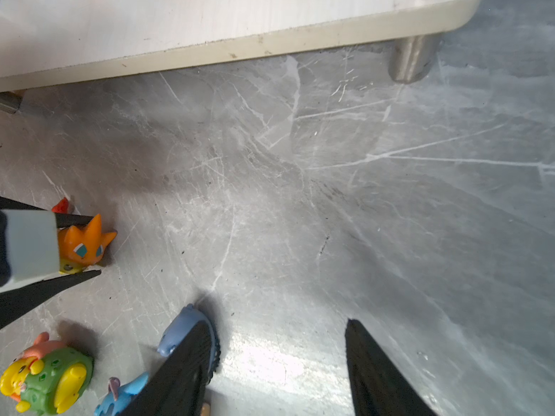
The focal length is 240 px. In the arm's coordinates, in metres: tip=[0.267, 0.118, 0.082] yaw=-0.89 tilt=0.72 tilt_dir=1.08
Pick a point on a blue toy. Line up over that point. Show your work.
Blue toy: at (191, 315)
Going straight down, the gripper lands at: (313, 297)
Gap right in the image ≈ -0.083 m
Gap up in the image ≈ -0.014 m
Image right, in the arm's axes = (cos(yaw), sin(yaw)) = (cos(-0.89), sin(-0.89)) = (0.629, -0.777)
Image up, in the arm's axes = (-sin(yaw), cos(yaw)) = (0.777, 0.629)
Move = gap right * image right + gap up * image up = -0.083 * (0.629, -0.777) + (-0.014) * (0.777, 0.629) = (-0.063, 0.056) m
New position = tip + move = (0.267, 0.118) + (-0.063, 0.056) = (0.204, 0.174) m
Distance to move = sqrt((-0.063)^2 + 0.056^2) = 0.084 m
Lined up to begin with (within 0.02 m)? 0.084 >= 0.02, so no
